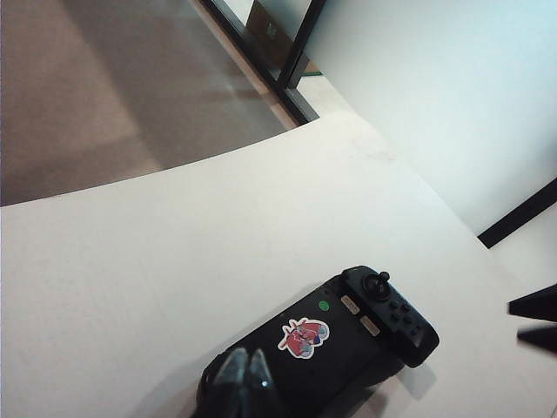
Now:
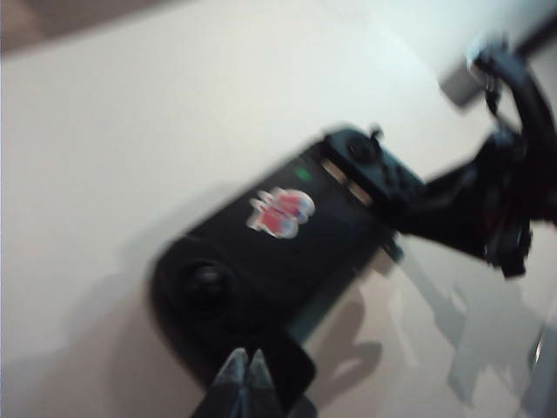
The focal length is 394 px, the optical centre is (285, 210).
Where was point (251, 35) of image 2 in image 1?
[296, 171]
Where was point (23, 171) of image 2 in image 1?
[131, 251]
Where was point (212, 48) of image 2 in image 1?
[267, 179]
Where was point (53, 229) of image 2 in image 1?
[143, 291]
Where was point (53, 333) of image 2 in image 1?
[130, 360]
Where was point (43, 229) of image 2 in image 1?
[136, 290]
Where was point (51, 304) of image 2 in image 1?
[133, 340]
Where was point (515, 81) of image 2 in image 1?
moved
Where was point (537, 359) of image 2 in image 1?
out of view
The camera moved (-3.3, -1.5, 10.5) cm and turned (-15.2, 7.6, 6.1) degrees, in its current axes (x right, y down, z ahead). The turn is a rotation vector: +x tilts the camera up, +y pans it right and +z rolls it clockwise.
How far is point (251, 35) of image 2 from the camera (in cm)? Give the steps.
In image 1: (296, 171)
Lens distortion: small
With the camera's turn undone = (296, 171) rotated by (15.2, -7.6, -6.1) degrees = (232, 61)
Disparity in y = 61 - 35 = 26 px
Pixels from centre = 61 - 210 = -149 px
Depth = (focal length × move down - pixels from centre × move ahead) / disparity = (394 × (-1.5) - (-149) × 10.5) / 26 = (-591 - (-1564.5)) / 26 = 973.5 / 26 = 37.4 cm
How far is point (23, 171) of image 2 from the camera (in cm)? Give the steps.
In image 1: (131, 251)
Lens distortion: small
With the camera's turn undone = (131, 251) rotated by (15.2, -7.6, -6.1) degrees = (66, 165)
Disparity in x = 66 - 23 = 43 px
Pixels from centre = 66 - 285 = -219 px
Depth = (focal length × move right - pixels from centre × move ahead) / disparity = (394 × (-3.3) - (-219) × 10.5) / 43 = (-1300.2 - (-2299.5)) / 43 = 999.3 / 43 = 23.2 cm
